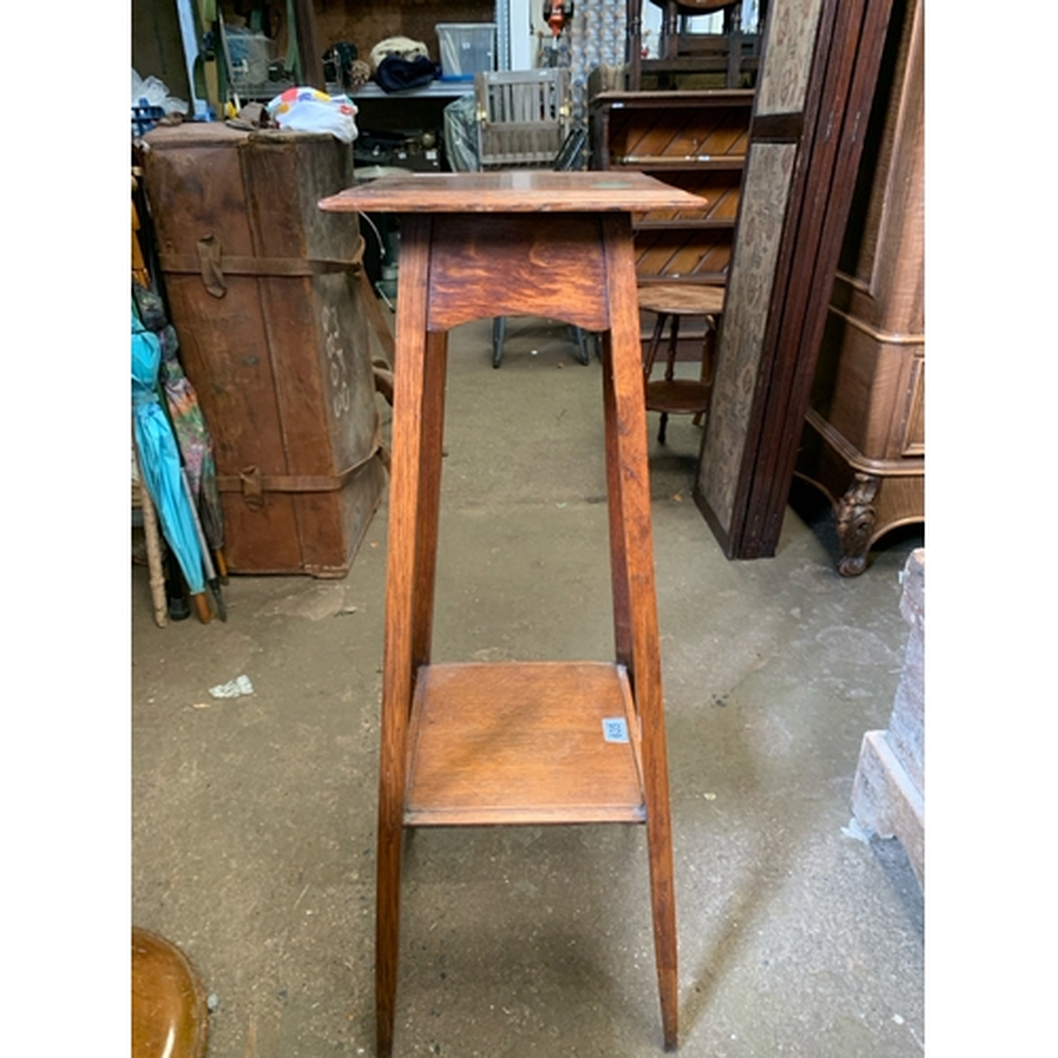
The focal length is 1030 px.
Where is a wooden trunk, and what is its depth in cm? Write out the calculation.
Position in the image: (274, 339)
Edge pixels: (227, 128), (320, 576)
Apparent size = sqrt((320 - 227)^2 + (576 - 128)^2) = 458 px
True size: about 85.4 cm
Depth = focal length * true size / apparent size = 1030 * 85.4 / 458 = 192.1 cm
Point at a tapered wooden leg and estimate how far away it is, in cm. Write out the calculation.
Position in the image: (644, 610)
Edge pixels: (612, 216), (669, 1048)
Apparent size = sqrt((669 - 612)^2 + (1048 - 216)^2) = 834 px
True size: about 93.6 cm
Depth = focal length * true size / apparent size = 1030 * 93.6 / 834 = 115.6 cm
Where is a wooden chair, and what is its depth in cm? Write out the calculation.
Position in the image: (525, 140)
Edge pixels: (502, 360), (521, 70)
Apparent size = sqrt((521 - 502)^2 + (360 - 70)^2) = 291 px
True size: about 98.5 cm
Depth = focal length * true size / apparent size = 1030 * 98.5 / 291 = 348.6 cm
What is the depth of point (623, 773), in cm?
128.9
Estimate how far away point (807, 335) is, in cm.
196.2
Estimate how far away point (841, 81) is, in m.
1.766
